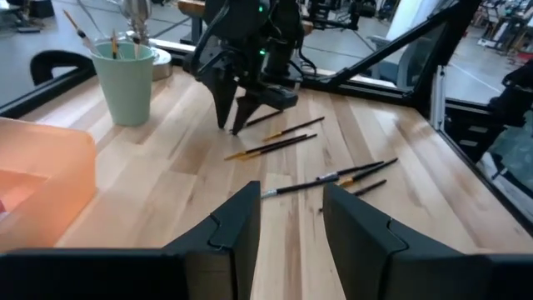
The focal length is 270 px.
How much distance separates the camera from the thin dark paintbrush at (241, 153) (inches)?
16.1
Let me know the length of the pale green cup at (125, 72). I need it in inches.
4.9
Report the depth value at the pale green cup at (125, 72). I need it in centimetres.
36.6
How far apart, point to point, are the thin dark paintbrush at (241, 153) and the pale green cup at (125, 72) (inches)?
7.7
